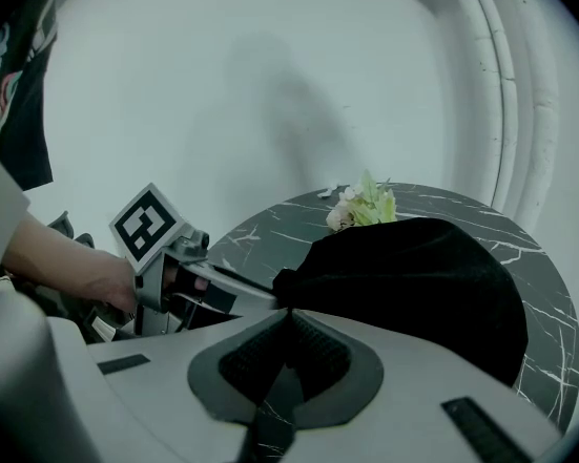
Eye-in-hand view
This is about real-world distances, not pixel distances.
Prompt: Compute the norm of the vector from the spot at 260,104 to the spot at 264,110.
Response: 0.026 m

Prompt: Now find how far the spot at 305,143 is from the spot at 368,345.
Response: 0.592 m

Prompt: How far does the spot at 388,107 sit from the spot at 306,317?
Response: 0.745 m

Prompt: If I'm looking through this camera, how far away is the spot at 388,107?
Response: 0.462 m

